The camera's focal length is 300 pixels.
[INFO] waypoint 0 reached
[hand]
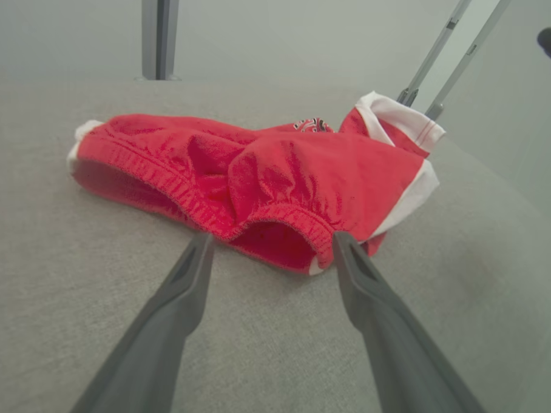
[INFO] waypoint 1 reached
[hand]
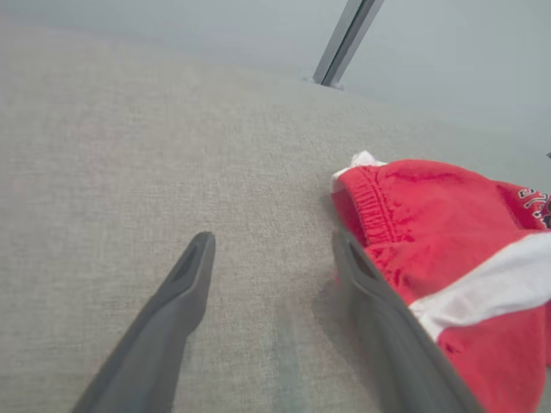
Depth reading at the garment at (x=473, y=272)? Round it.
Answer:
Approximately 12 cm
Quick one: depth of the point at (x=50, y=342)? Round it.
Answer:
Approximately 11 cm
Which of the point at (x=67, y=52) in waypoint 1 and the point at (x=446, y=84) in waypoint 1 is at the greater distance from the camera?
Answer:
The point at (x=446, y=84) in waypoint 1
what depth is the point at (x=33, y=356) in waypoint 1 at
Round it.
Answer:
Approximately 11 cm
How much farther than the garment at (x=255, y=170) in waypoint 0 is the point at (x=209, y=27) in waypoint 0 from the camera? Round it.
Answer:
Approximately 46 cm
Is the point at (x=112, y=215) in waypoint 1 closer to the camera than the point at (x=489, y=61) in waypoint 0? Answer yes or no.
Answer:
Yes
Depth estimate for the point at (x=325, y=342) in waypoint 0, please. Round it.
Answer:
Approximately 18 cm
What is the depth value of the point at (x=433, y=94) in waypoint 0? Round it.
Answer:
Approximately 113 cm
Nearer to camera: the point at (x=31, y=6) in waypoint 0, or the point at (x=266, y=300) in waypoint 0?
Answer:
The point at (x=266, y=300) in waypoint 0
